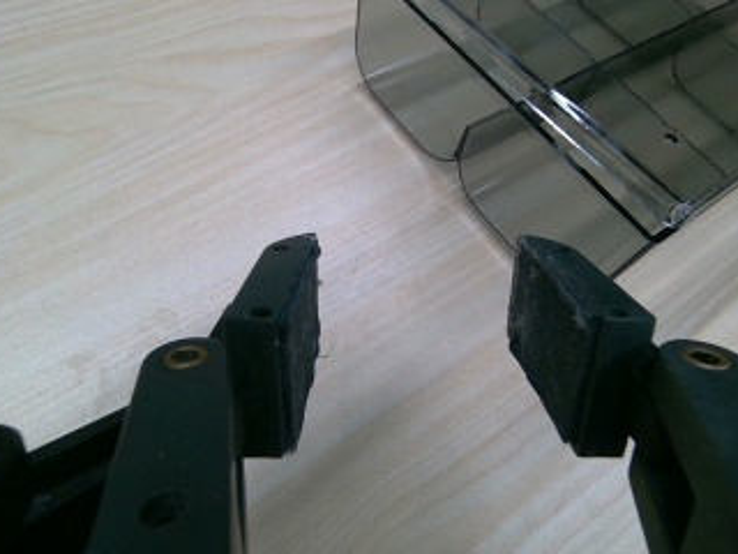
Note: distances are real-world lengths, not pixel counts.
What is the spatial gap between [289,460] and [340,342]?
3.4 centimetres

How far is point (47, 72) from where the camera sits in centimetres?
17.7

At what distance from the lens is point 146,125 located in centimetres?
17.1

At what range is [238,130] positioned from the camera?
17.4 centimetres

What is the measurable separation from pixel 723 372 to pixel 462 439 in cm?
7.7

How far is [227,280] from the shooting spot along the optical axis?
5.80 inches

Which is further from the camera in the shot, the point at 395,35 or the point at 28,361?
the point at 395,35

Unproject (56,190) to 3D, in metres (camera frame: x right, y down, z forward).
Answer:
(-0.096, -0.027, 0.155)

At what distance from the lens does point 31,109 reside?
0.169 metres

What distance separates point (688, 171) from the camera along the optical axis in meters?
0.185

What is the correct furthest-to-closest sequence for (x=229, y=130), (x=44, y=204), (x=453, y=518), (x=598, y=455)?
(x=229, y=130), (x=44, y=204), (x=453, y=518), (x=598, y=455)

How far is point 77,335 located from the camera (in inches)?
5.31

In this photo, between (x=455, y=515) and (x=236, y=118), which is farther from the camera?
(x=236, y=118)

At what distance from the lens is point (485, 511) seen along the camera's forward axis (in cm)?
12.5

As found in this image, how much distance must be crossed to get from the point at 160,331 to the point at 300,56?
120 millimetres

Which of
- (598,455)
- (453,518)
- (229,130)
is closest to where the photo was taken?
(598,455)

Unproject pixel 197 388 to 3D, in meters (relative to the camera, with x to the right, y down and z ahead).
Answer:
(-0.023, 0.015, 0.067)

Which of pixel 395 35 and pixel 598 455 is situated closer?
pixel 598 455

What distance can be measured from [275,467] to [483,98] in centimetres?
11.2

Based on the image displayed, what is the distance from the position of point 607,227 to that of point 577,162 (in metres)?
0.018

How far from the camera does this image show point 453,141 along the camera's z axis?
0.160 metres

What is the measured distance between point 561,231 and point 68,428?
0.452 ft

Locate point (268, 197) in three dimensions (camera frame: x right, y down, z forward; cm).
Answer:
(-3.2, -2.6, 16.3)
